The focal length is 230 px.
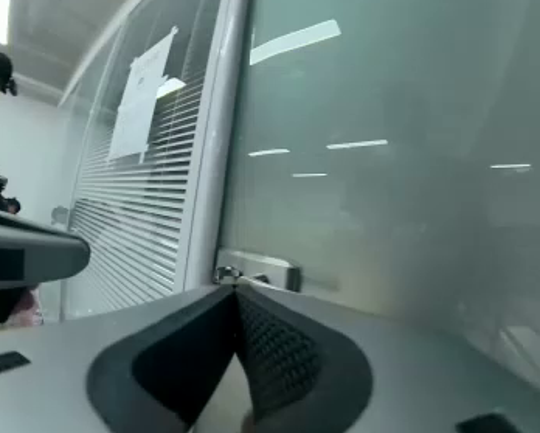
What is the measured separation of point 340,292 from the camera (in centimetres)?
33.9

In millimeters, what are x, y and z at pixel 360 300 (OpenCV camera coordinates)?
(127, 118, 324)

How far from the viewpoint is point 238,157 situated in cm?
45.9

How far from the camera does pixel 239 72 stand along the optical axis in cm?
47.4

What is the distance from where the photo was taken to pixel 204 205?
44.2cm

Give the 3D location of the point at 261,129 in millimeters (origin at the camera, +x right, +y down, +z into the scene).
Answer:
(-14, -168, 433)

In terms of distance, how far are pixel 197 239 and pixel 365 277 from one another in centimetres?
29.5

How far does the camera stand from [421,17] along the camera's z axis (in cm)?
27.3

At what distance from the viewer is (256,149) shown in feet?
1.430

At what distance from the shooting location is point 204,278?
43.9cm

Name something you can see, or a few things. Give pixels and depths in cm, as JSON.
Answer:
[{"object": "handle", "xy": [261, 275], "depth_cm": 39.0}]

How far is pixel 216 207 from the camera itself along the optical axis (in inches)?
17.74
